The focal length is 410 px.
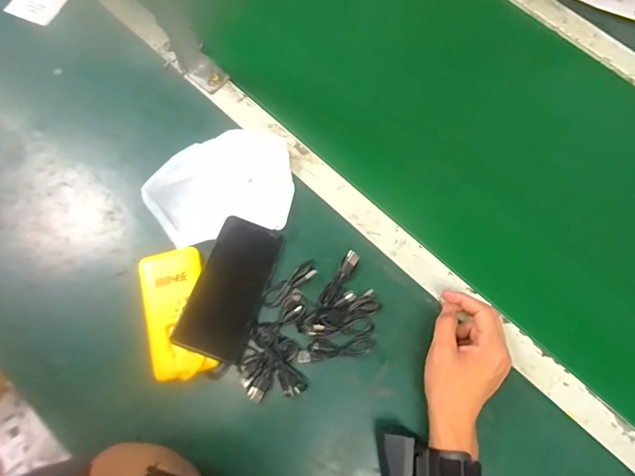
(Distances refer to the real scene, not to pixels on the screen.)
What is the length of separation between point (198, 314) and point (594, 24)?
679mm

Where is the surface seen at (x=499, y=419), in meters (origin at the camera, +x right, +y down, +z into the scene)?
(0.194, 0.193, 0.437)

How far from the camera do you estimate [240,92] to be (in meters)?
0.555

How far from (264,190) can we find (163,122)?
0.555ft

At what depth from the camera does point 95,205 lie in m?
0.496

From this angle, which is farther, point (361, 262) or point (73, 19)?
point (73, 19)

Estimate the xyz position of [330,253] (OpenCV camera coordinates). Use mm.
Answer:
(16, 19, 494)

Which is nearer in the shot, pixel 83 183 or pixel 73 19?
pixel 83 183

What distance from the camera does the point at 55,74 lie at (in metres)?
0.548

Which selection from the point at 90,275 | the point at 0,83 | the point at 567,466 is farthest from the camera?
the point at 0,83

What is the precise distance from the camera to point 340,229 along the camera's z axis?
503 mm

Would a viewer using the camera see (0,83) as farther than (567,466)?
Yes

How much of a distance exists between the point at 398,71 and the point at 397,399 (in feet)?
2.161

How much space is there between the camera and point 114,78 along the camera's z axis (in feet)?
1.790

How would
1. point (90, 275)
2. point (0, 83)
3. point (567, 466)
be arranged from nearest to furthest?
point (567, 466)
point (90, 275)
point (0, 83)

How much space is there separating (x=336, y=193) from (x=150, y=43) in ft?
1.087

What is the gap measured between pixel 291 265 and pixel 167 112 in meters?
0.265

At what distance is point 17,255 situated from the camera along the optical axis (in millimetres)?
478

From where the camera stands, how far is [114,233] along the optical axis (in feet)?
1.619

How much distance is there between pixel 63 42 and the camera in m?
0.572

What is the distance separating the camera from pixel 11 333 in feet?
1.475

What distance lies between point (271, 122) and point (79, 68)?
0.271 metres

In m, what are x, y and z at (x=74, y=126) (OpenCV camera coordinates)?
(-0.312, -0.143, 0.527)
